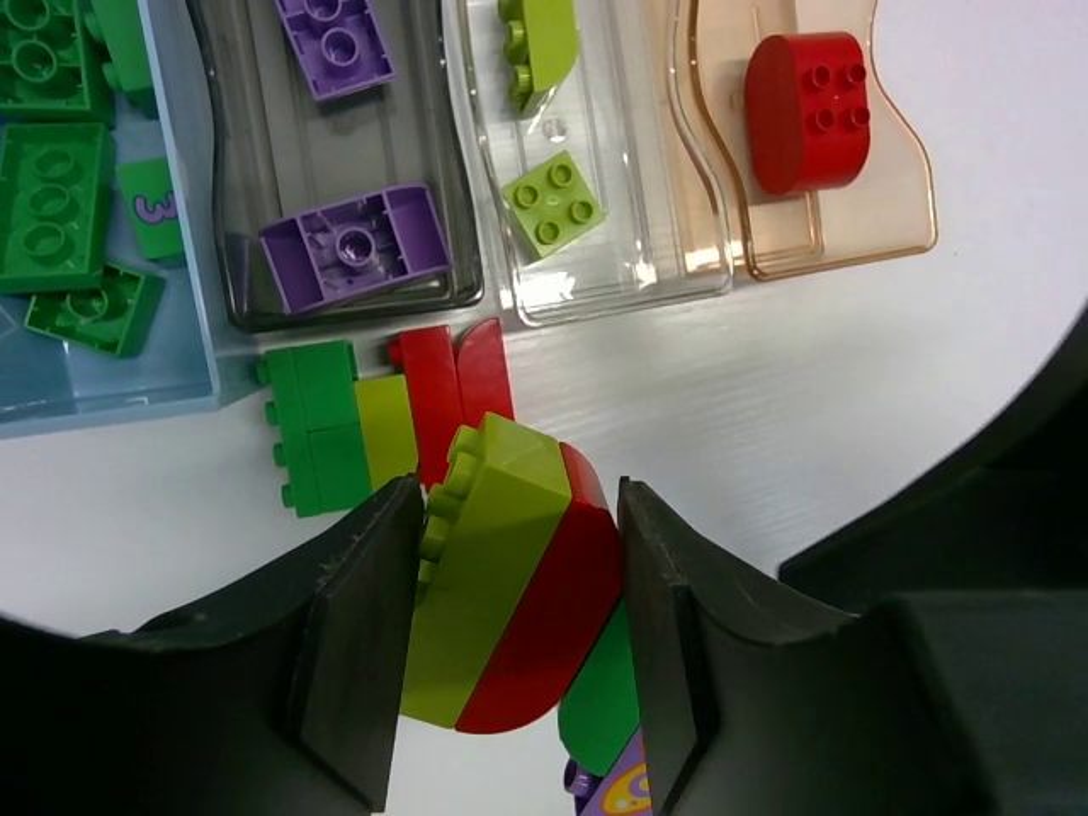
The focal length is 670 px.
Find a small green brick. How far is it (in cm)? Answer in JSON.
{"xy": [553, 204], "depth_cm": 26.4}
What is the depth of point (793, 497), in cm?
32.4
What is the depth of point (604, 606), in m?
0.143
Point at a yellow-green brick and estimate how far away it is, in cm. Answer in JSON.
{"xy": [500, 502], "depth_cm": 13.3}
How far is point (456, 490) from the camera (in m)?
0.134
